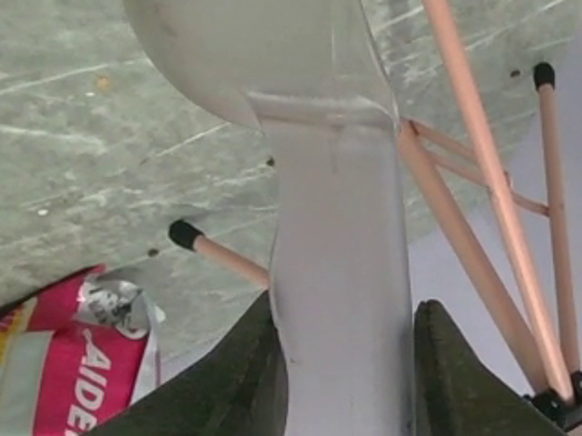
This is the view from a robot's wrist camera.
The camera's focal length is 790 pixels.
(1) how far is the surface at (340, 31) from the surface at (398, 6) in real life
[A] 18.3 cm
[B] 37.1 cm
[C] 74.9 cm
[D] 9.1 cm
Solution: B
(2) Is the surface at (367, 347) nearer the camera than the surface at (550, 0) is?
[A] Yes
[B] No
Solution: A
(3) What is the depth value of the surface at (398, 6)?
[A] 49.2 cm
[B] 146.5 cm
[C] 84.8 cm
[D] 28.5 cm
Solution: A
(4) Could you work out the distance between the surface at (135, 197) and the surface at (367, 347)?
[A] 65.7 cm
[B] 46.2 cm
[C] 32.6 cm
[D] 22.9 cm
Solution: B
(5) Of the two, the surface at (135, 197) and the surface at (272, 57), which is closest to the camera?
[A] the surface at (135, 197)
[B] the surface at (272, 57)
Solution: B
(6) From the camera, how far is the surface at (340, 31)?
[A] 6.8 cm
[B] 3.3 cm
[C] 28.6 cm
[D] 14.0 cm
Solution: D
